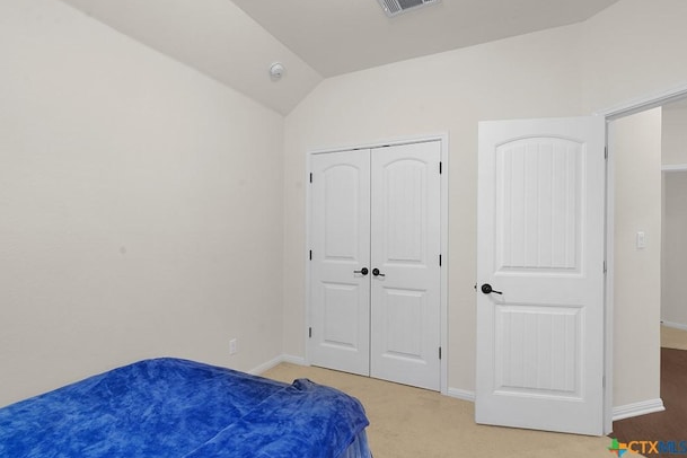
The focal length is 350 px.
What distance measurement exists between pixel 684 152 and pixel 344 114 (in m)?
3.93

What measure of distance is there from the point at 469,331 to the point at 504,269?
67cm

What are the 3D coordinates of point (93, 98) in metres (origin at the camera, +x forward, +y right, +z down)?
(1.96, -1.41, -0.73)

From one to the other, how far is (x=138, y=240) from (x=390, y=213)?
1958mm

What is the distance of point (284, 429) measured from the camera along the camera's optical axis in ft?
3.80

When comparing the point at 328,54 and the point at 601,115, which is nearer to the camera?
the point at 601,115

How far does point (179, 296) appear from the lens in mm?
2484

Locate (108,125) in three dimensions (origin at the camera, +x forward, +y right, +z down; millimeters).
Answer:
(2041, -1378, -606)

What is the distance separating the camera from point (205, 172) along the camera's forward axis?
2.70 metres

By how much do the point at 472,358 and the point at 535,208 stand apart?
50.1 inches

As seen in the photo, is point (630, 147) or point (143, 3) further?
point (630, 147)

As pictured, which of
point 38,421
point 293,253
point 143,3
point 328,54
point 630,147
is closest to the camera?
point 38,421

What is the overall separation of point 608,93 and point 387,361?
8.55 feet

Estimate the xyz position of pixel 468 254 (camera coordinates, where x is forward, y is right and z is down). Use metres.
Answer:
(2.79, 1.00, 0.20)

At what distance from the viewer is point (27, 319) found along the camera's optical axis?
1.69 m

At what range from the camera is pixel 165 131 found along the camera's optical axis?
2.39 meters

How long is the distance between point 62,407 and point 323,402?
3.34ft

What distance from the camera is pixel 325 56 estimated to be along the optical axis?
9.90 feet

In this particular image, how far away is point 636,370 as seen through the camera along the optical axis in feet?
8.12

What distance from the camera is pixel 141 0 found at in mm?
2016

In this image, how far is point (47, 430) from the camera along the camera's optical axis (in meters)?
1.19

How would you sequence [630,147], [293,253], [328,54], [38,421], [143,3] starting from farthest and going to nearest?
[293,253], [328,54], [630,147], [143,3], [38,421]

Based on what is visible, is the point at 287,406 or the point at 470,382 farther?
the point at 470,382
